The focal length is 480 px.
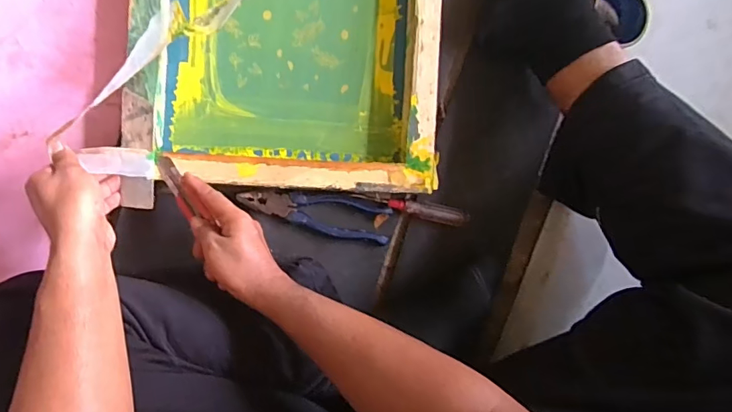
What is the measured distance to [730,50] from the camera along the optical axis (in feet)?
2.257

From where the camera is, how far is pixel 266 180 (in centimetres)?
56.5

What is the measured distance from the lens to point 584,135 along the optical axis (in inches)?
23.48

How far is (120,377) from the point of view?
39.2 cm

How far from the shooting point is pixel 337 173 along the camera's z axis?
1.888 feet

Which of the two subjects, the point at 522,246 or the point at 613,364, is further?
the point at 522,246

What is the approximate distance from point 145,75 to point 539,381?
57.2 cm

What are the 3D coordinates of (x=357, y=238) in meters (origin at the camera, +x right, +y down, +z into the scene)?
(-0.012, 0.042, 0.610)

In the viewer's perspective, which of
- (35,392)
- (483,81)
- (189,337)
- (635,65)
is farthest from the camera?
(483,81)

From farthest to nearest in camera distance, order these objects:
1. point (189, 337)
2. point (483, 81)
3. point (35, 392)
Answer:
point (483, 81) → point (189, 337) → point (35, 392)

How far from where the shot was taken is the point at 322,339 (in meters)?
0.444

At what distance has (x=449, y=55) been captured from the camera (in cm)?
63.4

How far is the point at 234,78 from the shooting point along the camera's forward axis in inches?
23.26

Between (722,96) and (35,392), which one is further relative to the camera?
(722,96)

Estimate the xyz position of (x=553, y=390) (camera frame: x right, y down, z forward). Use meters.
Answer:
(0.206, 0.204, 0.545)

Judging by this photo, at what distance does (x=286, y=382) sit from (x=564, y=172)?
429 mm

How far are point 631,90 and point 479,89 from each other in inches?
6.82

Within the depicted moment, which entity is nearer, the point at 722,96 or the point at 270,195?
the point at 270,195

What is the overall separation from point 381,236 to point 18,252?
45.3 centimetres

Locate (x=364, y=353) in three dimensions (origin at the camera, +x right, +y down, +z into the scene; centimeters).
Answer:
(-0.2, 13.3, 42.8)

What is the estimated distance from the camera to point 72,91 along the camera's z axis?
1.845ft

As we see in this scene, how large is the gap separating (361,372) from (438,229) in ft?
0.835

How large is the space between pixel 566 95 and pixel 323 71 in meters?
0.298
